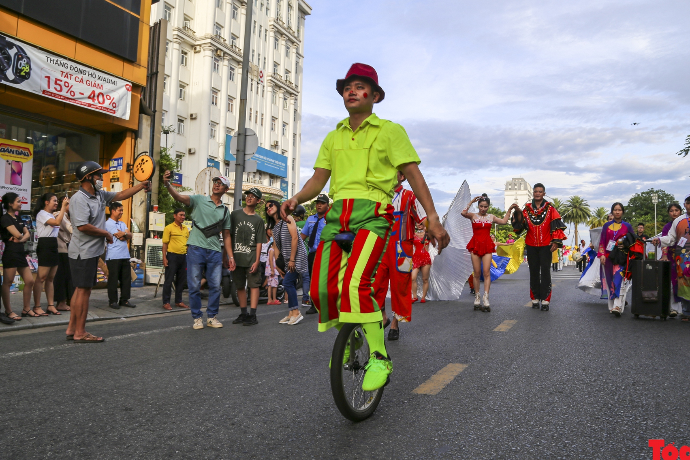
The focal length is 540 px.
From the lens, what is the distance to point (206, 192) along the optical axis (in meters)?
11.0

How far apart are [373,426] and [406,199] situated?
3.28 meters

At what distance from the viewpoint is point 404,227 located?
564cm

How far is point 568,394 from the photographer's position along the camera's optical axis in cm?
364

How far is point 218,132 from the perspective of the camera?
4156 centimetres

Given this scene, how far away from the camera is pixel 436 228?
3.21 m

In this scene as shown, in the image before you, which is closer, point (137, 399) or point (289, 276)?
point (137, 399)

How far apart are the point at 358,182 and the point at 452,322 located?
4.52 m

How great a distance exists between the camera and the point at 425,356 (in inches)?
196

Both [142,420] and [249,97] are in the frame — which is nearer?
[142,420]

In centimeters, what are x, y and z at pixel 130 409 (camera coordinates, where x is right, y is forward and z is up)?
(-131, 339, -110)

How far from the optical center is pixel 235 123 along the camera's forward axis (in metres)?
43.6

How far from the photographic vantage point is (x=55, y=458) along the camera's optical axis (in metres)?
2.62

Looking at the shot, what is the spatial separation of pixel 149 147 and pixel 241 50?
35203 mm

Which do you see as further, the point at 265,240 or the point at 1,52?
the point at 1,52

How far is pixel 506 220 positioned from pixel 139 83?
1030 cm

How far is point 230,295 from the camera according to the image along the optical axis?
11.8m

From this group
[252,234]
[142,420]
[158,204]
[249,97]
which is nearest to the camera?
[142,420]

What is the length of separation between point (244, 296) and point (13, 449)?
482 centimetres

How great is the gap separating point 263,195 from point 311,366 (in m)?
41.2

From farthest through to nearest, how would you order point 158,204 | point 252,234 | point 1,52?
point 158,204 → point 1,52 → point 252,234

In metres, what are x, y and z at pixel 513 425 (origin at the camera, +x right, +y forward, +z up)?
(0.94, 3.02, -1.09)

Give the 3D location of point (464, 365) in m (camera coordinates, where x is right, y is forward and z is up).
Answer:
(1.00, 4.54, -1.13)
